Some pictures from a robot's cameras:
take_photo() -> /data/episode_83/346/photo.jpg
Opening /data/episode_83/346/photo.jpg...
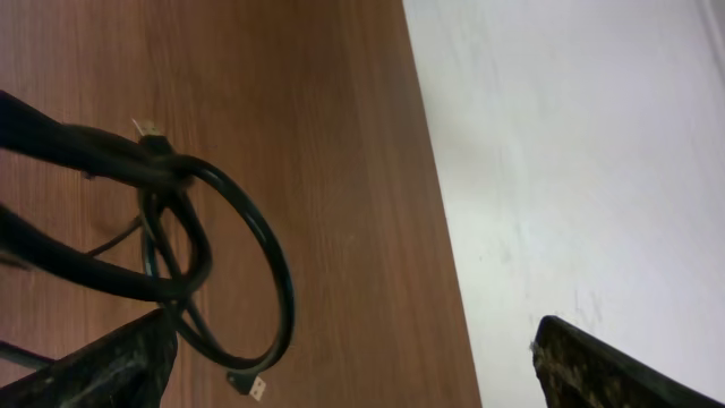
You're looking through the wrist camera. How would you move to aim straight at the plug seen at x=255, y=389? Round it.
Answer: 11 centimetres to the left, 28 centimetres down
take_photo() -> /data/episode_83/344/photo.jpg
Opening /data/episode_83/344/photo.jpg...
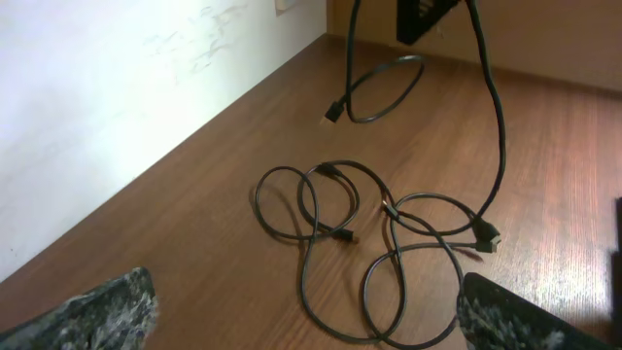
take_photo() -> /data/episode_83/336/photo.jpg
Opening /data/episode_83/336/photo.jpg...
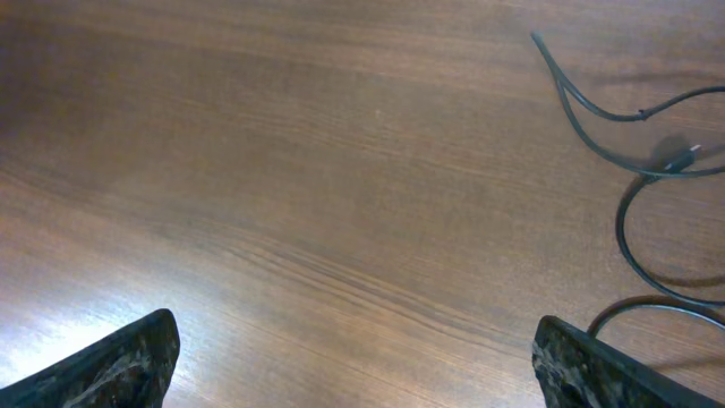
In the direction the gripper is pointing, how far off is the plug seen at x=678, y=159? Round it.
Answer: 28 centimetres
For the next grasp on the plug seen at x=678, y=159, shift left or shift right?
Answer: Right
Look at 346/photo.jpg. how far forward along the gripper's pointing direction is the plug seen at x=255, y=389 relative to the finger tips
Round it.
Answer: 20 centimetres
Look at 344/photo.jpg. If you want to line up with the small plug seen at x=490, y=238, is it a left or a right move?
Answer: Right
